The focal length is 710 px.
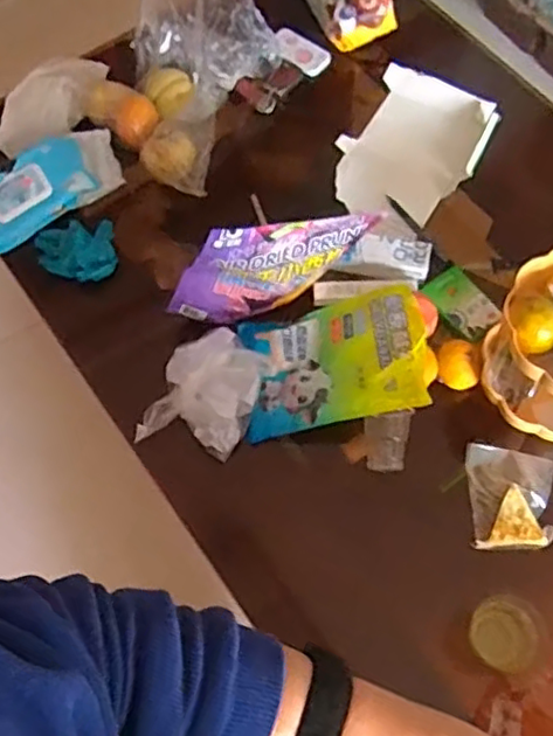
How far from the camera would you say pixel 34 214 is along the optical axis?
116.1cm

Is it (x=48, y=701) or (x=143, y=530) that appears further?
(x=143, y=530)

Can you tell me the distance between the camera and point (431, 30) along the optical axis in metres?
1.337

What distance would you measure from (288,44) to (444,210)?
0.427 metres

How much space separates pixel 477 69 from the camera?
1318 millimetres

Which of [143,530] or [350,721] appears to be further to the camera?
[143,530]

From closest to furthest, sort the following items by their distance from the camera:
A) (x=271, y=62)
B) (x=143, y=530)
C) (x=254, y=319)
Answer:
1. (x=254, y=319)
2. (x=271, y=62)
3. (x=143, y=530)

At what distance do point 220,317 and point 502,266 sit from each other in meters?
0.449

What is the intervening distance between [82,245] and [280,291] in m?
0.347

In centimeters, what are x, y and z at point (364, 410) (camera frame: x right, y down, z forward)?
(11.9, 5.9, 96.3)

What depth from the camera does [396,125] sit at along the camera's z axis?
1236mm

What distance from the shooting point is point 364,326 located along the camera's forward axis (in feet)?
3.353

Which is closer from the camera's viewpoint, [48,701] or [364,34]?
[48,701]

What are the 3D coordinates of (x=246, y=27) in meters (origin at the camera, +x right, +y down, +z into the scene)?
(-0.051, -0.565, 1.201)

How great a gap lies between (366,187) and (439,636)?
2.341ft

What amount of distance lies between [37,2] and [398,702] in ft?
8.021

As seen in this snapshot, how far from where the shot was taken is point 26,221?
115.9 cm

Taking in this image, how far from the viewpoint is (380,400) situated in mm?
965

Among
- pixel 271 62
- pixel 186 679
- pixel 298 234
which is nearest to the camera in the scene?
pixel 186 679

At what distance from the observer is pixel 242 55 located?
1224 mm

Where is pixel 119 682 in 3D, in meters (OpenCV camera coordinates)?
(-0.065, 0.131, 0.287)

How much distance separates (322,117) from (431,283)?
2.299 feet

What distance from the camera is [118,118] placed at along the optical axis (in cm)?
121.2
